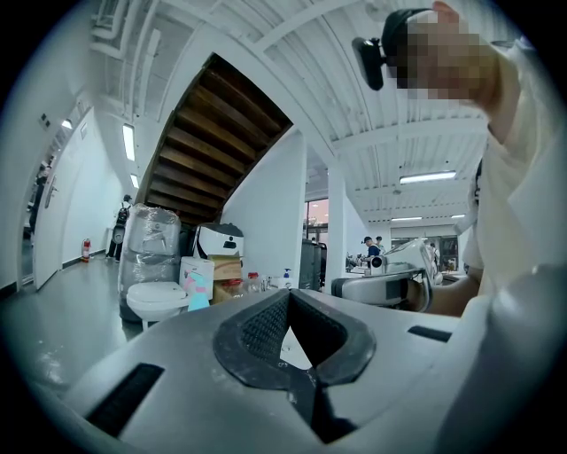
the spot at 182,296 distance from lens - 74 centimetres
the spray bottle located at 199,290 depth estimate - 36 centimetres
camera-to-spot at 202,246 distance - 127 centimetres
